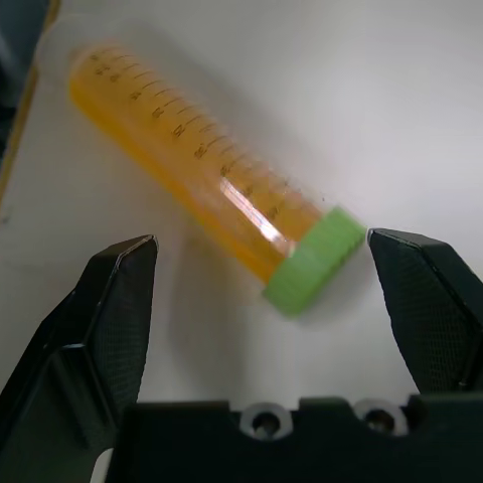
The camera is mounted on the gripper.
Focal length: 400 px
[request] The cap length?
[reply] Measured end to end, the cap is approximately 0.031 m.
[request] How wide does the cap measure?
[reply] From the image, the width of the cap is estimated at 0.012 m.
